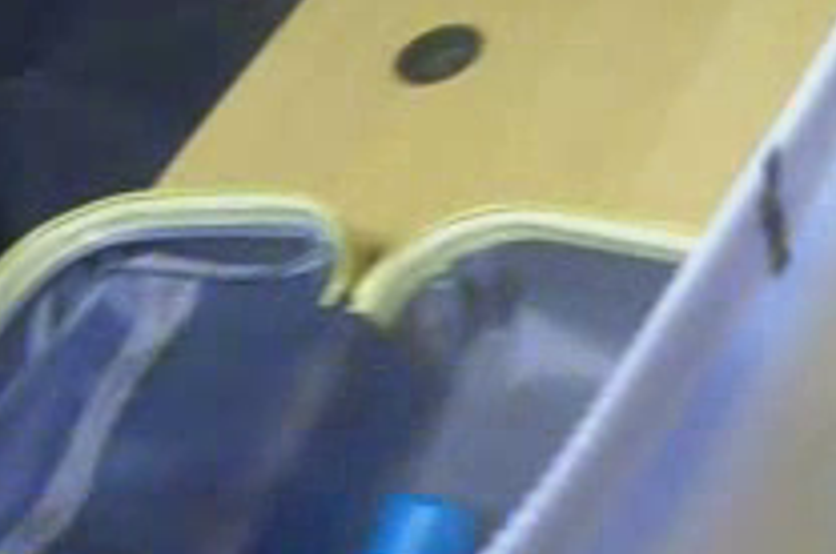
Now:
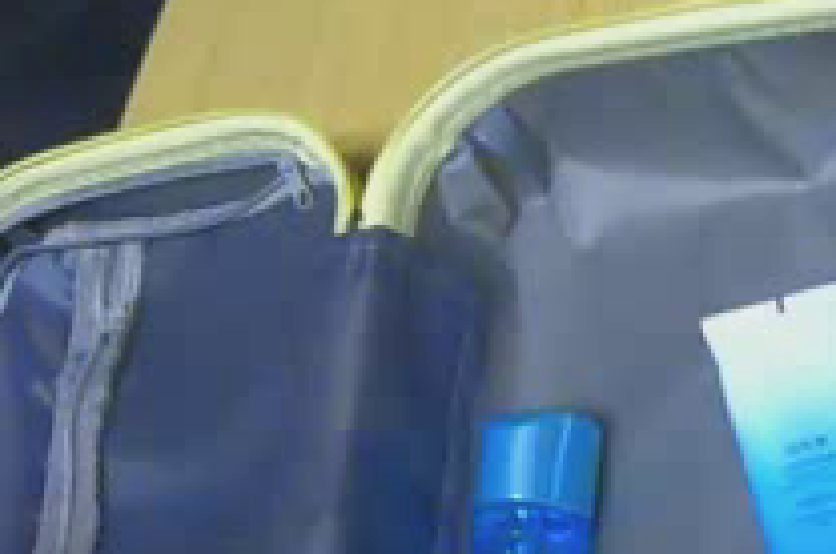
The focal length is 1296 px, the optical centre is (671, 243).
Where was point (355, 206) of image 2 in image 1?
[348, 289]
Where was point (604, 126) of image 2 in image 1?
[569, 295]
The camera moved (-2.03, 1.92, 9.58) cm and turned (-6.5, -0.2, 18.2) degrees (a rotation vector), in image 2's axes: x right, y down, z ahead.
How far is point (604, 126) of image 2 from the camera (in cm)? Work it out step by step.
In image 1: (569, 295)
Lens distortion: too large to triangulate
Estimated depth: about 43.1 cm
